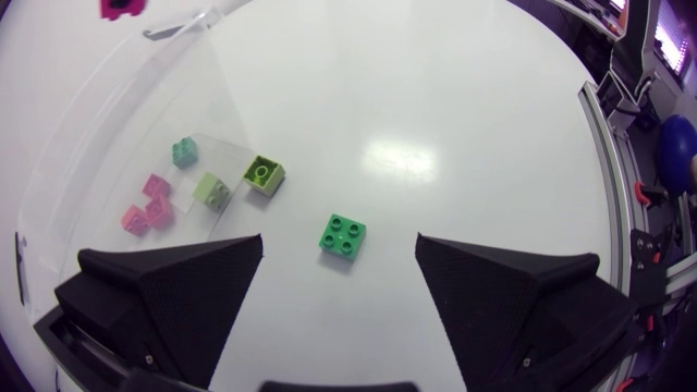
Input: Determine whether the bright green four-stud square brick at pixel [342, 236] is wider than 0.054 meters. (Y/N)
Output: N
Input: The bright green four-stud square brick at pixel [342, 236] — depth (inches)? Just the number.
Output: 8.1
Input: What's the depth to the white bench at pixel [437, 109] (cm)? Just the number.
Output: 28.1
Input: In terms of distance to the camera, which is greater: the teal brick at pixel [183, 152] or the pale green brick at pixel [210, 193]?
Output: pale green brick
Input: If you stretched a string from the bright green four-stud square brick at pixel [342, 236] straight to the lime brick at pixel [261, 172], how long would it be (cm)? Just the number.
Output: 11.0
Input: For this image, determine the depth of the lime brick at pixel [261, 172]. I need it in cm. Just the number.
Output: 25.0
